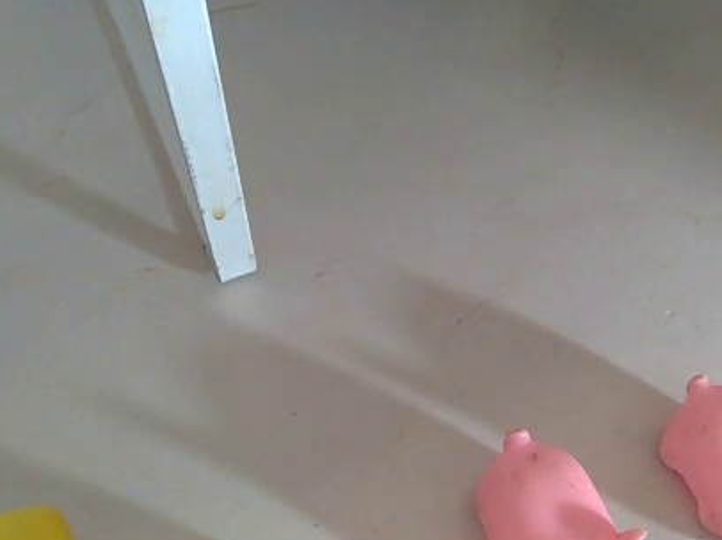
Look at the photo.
### Which is nearest the camera out of pixel 283,365 and pixel 91,103?
Pixel 283,365.

### Which is nearest the camera out of pixel 228,192 and pixel 148,322?
Pixel 228,192.

### Which is nearest the camera out of pixel 280,68 and pixel 31,468?
Pixel 31,468.

